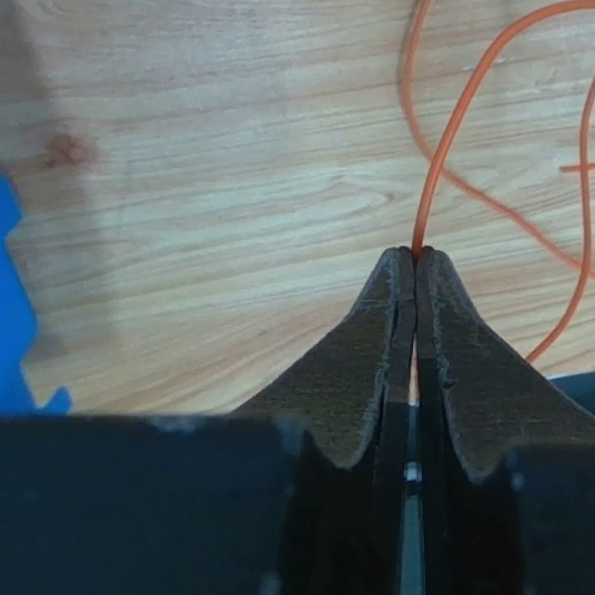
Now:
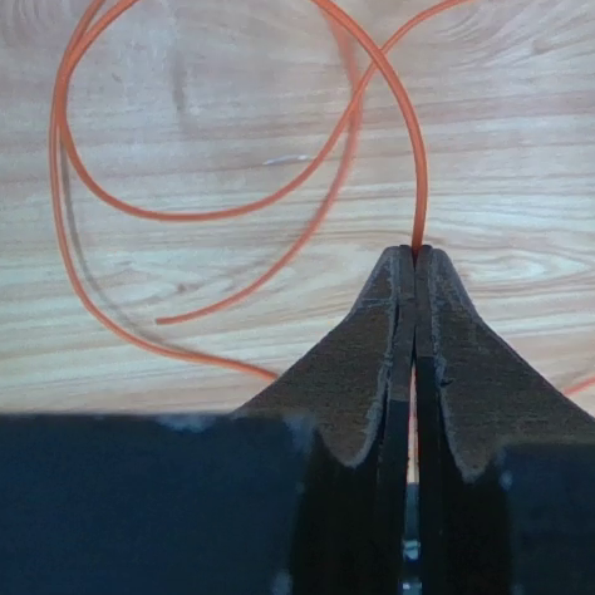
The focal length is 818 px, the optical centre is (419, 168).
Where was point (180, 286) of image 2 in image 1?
[389, 196]
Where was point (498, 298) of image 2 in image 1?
out of view
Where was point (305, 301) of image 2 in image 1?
[508, 200]
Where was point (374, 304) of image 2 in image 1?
on the gripper
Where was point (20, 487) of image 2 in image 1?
on the gripper
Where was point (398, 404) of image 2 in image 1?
on the gripper
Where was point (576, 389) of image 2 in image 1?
out of view
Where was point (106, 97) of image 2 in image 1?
[309, 18]
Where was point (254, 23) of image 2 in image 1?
out of view
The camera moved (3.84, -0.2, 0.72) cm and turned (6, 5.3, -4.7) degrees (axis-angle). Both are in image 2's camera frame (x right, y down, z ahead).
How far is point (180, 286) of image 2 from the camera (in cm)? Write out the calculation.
Match in image 1: (389, 196)
Lens distortion: small
Corrected for the turn = (389, 196) rotated by (-6, -5.3, 4.7) degrees = (306, 277)
Disparity in x = 306 - 180 = 126 px
Pixels from centre = 306 - 419 = -113 px
Depth = (focal length × move right - pixels from centre × move ahead) / disparity = (818 × 3.84 - (-113) × 0.72) / 126 = (3141.12 - (-81.36)) / 126 = 3222.48 / 126 = 25.6 cm
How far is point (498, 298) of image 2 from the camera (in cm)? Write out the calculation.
Match in image 1: out of view, so can't triangulate
Depth ≈ 26.7 cm
